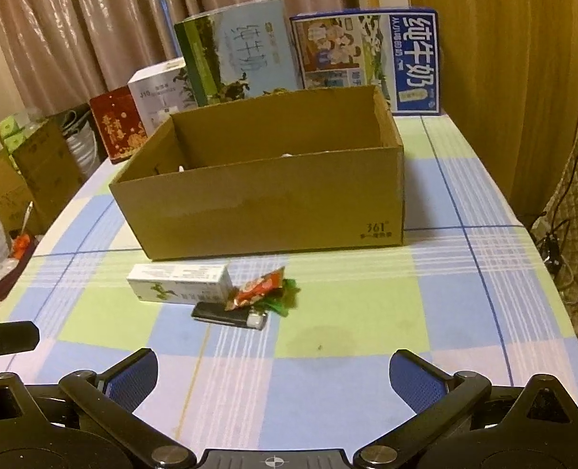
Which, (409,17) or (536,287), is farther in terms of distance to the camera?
(409,17)

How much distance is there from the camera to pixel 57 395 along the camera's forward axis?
6.9 cm

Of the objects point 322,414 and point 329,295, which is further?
point 329,295

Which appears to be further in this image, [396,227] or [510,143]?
[510,143]

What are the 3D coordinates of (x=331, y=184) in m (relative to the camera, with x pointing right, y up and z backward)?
(0.044, 0.052, -0.364)

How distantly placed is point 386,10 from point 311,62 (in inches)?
7.31

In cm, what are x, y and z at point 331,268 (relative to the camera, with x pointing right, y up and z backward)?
(4.8, -3.9, -40.4)

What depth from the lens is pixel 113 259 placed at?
0.493m

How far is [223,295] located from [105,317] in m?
0.169

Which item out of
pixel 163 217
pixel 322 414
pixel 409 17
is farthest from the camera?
pixel 409 17

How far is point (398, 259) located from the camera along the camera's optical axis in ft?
1.301

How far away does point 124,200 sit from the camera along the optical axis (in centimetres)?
40.1

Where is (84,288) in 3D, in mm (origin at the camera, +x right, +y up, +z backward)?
(-297, -74, -451)

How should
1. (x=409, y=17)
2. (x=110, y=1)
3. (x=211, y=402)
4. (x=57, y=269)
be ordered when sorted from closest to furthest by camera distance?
1. (x=211, y=402)
2. (x=57, y=269)
3. (x=409, y=17)
4. (x=110, y=1)

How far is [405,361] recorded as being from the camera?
114 millimetres

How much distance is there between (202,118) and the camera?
0.547 m

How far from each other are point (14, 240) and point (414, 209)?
4.367 feet

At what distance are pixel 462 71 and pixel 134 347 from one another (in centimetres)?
83.9

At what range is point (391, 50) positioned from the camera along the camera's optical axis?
60.6cm

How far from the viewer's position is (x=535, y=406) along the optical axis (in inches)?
2.58

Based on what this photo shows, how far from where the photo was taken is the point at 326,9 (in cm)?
132.7

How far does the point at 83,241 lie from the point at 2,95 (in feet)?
6.039

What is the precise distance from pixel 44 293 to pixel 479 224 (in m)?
0.645
